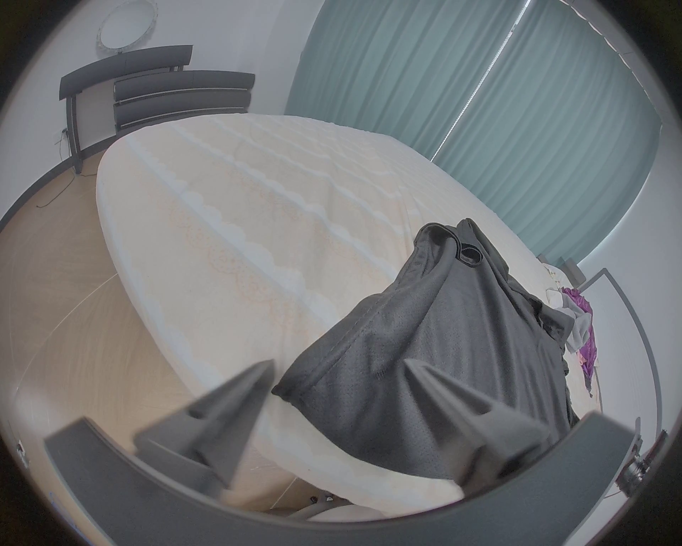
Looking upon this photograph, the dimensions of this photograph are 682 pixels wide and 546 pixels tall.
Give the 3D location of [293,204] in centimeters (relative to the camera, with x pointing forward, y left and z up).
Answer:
(16.8, 4.5, 6.6)

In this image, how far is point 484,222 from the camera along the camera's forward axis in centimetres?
51.9

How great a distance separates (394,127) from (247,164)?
5.320 ft

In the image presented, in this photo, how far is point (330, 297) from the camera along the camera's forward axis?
12.5 cm

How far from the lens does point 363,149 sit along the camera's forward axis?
0.421 metres

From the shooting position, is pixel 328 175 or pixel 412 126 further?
pixel 412 126

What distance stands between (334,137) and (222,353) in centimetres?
50.6

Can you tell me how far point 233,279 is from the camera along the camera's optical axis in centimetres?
10.6

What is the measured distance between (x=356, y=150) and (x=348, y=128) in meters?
0.401

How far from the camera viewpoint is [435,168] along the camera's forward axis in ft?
2.845

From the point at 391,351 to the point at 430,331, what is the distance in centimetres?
4.6

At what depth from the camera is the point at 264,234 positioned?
0.134 m

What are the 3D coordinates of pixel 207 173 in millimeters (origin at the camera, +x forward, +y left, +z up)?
(153, 139, 105)

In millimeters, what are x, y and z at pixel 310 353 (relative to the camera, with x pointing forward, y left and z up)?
(96, 17, -45)

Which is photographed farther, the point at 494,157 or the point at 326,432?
the point at 494,157

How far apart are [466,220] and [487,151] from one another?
1.365 m

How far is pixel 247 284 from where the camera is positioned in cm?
10.8

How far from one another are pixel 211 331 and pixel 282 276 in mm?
56

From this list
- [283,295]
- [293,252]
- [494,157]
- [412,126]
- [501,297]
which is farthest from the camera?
[412,126]

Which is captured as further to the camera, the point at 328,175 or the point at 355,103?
the point at 355,103

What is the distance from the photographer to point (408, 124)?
1187 millimetres

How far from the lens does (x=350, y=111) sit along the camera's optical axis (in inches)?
52.35

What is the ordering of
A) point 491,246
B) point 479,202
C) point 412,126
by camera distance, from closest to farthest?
point 491,246, point 479,202, point 412,126
